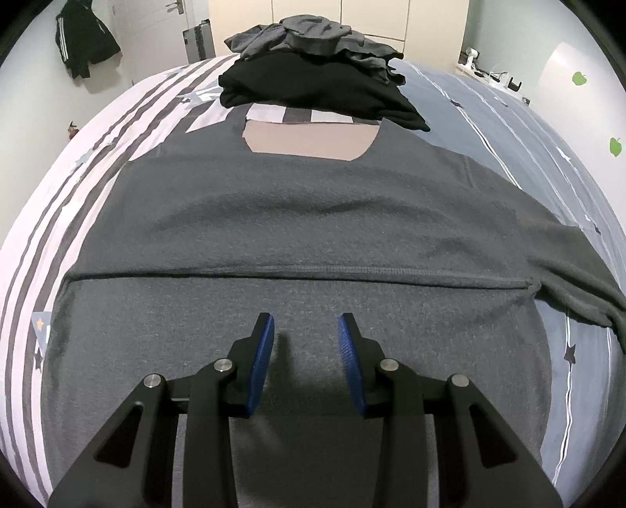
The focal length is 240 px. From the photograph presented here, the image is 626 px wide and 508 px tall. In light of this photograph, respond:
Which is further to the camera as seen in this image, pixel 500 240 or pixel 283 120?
pixel 283 120

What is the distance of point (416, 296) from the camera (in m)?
0.16

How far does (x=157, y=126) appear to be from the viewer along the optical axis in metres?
0.35

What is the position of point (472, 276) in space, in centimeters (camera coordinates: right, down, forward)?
(13.4, 1.5, 16.3)

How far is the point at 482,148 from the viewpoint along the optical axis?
1.024ft

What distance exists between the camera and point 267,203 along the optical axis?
198 mm

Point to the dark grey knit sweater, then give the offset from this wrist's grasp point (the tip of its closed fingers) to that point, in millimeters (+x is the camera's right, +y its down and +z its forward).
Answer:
(297, 219), offset (-7, -66, 62)

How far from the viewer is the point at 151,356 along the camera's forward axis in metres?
0.14

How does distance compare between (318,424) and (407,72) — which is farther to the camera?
(407,72)

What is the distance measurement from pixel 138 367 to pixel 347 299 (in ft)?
0.55

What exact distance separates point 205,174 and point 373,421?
10.67 inches

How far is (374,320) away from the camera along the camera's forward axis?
0.504 feet

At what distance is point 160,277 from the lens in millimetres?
176

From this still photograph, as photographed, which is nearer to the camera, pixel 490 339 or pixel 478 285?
pixel 490 339

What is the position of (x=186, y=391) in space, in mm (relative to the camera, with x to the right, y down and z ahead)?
(-41, 46, 66)

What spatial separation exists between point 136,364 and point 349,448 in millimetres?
161

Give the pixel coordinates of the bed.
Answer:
[509,129]

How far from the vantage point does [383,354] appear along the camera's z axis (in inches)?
3.39

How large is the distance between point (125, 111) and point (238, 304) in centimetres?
72.9
